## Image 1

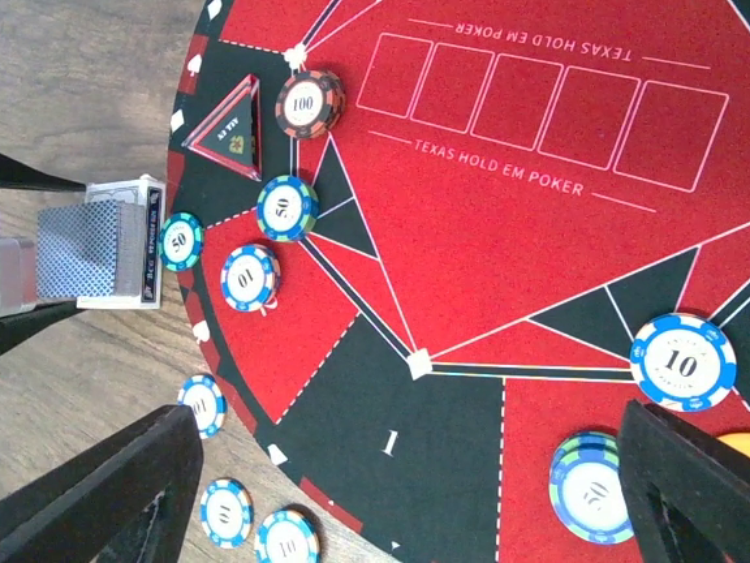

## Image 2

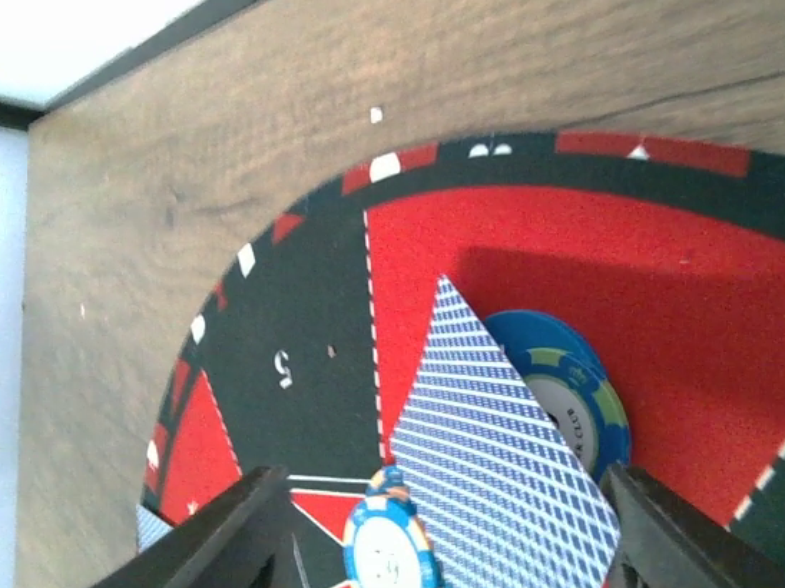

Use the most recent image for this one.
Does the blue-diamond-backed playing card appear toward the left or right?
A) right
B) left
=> A)
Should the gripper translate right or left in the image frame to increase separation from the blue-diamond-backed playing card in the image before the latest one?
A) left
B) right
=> B)
